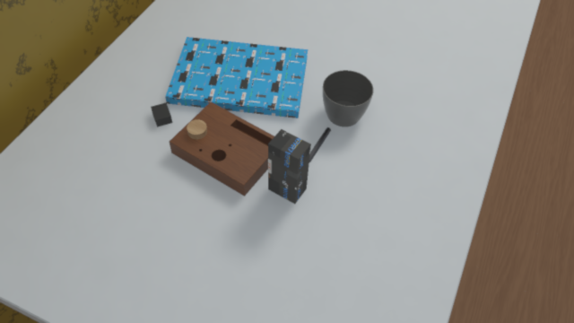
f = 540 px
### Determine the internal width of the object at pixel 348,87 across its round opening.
Around 0.085 m

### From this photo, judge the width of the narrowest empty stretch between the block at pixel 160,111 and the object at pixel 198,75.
Around 0.013 m

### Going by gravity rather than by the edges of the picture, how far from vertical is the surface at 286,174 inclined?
Around 0°

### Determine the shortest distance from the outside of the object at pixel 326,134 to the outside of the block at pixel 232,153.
Around 0.042 m

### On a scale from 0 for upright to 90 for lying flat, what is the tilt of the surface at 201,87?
Around 90°

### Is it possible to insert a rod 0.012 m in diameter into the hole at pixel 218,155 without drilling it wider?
Yes

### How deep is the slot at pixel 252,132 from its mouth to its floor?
Around 0.023 m

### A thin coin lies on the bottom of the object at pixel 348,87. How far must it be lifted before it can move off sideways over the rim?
Around 0.064 m

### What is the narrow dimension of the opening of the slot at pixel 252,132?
Around 0.017 m

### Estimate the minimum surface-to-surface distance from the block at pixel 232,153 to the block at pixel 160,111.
Around 0.043 m

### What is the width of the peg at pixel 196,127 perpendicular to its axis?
Around 0.032 m

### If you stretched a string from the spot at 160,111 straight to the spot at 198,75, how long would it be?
Around 0.108 m

